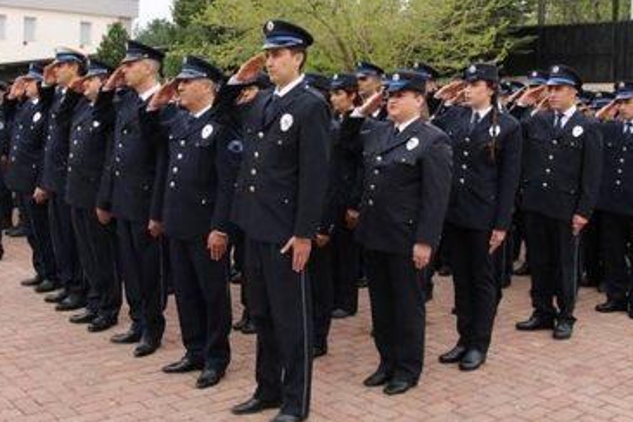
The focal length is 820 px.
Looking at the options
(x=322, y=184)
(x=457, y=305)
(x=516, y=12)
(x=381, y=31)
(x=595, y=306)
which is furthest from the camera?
(x=516, y=12)

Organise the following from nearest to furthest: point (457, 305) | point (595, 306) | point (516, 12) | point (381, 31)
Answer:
1. point (457, 305)
2. point (595, 306)
3. point (381, 31)
4. point (516, 12)

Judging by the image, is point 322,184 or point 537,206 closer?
point 322,184

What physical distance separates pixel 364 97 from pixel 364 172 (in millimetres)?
2282

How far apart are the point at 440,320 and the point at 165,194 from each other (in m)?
2.84

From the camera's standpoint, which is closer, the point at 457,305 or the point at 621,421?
the point at 621,421

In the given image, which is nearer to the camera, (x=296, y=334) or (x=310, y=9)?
(x=296, y=334)

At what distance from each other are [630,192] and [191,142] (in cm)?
416

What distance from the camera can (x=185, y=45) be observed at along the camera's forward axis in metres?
32.6

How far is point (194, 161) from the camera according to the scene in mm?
5309

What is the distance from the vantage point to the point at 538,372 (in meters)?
5.70

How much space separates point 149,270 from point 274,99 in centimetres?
188

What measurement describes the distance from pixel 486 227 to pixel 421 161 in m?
1.03

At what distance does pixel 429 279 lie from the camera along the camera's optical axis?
7.49 m

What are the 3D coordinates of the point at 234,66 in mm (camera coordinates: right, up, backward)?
(-2323, 4083, -22781)

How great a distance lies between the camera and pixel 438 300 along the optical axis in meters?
7.90

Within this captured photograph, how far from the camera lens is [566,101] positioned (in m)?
6.74

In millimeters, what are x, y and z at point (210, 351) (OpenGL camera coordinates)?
(-692, -911, -5323)

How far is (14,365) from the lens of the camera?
5.48m

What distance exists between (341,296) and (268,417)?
259cm

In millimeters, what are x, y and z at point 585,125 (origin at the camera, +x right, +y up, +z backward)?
(2158, 694, -6687)

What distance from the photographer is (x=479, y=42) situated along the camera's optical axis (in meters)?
21.3

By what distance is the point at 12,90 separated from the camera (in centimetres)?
854
